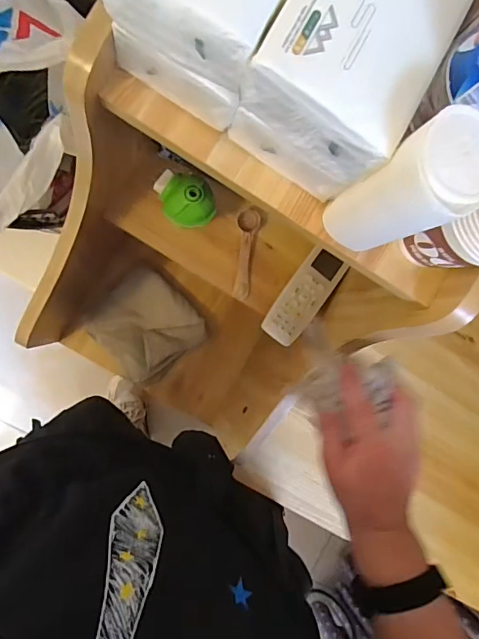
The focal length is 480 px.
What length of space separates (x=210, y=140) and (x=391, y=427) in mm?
291

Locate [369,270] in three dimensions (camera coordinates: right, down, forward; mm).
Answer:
(103, -39, 376)

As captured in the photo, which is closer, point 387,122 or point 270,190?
point 387,122

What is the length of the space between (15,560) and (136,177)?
41.7 centimetres

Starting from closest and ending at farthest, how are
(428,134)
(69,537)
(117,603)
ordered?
(428,134), (117,603), (69,537)

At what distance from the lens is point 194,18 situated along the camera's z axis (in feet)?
0.80

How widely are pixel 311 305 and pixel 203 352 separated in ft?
1.00

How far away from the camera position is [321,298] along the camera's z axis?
1.988 ft

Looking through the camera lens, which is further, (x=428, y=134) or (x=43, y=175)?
(x=43, y=175)

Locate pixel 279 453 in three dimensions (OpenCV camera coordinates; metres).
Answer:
(0.060, 0.198, 0.702)

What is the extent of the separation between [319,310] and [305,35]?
1.294 feet

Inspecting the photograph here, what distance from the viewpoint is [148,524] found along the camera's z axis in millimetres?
354

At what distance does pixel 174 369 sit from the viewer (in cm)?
84.5

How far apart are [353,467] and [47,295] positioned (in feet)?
1.25

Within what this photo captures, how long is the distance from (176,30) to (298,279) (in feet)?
1.23

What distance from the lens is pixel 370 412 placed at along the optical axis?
0.43 meters

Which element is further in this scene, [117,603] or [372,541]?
[372,541]

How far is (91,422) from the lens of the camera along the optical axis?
0.71 m

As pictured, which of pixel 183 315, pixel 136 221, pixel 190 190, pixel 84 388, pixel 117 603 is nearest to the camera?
pixel 117 603

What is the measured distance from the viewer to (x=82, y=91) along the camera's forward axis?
1.044ft

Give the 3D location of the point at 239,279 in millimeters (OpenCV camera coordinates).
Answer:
(1, -50, 603)

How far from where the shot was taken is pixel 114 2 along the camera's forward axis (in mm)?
264

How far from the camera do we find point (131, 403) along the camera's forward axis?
1302 mm
